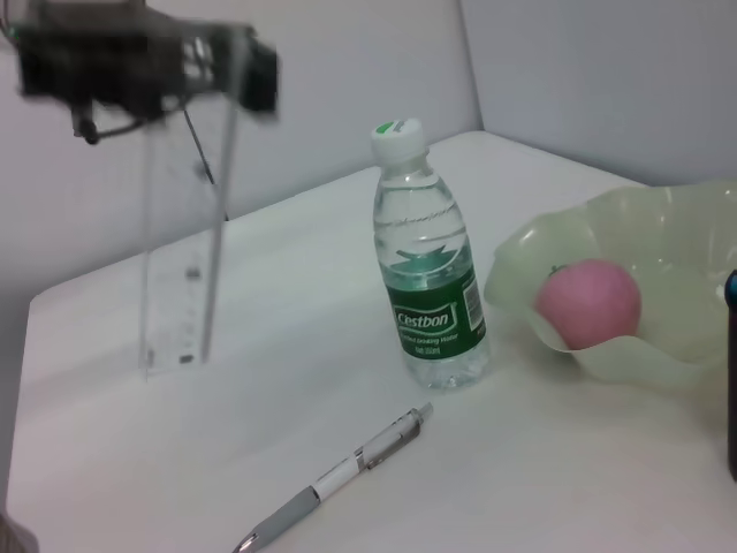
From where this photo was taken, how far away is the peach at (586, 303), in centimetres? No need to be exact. 43
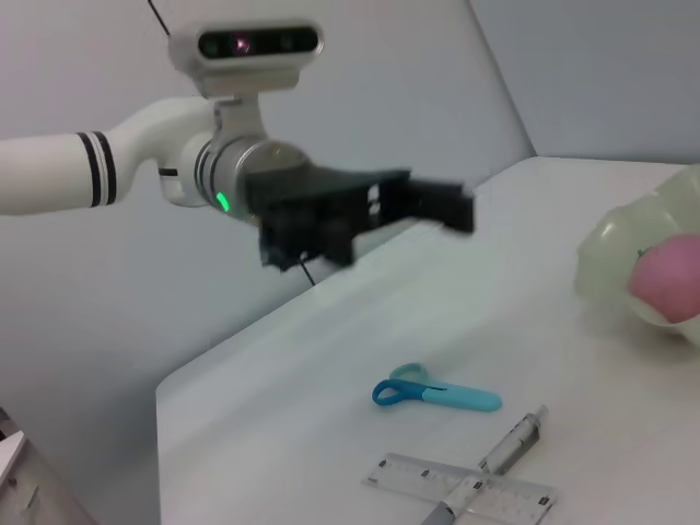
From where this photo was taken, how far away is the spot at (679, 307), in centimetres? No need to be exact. 41
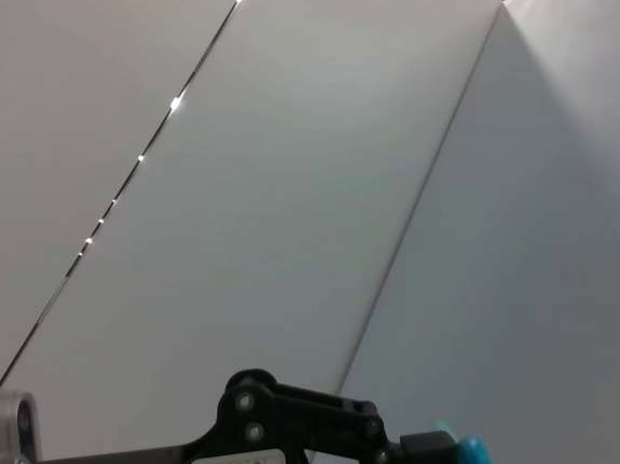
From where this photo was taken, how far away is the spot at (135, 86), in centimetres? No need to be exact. 77
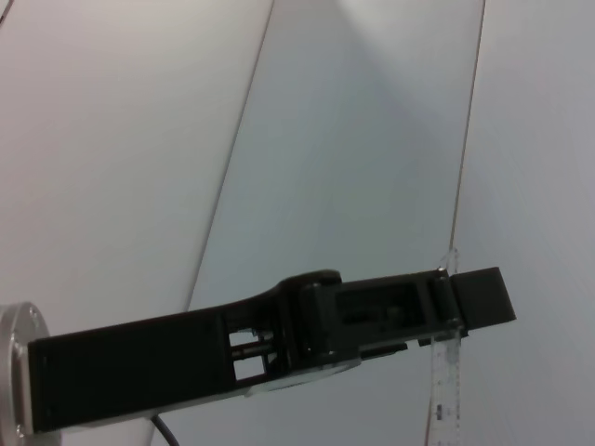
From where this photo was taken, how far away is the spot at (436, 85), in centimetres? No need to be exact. 66
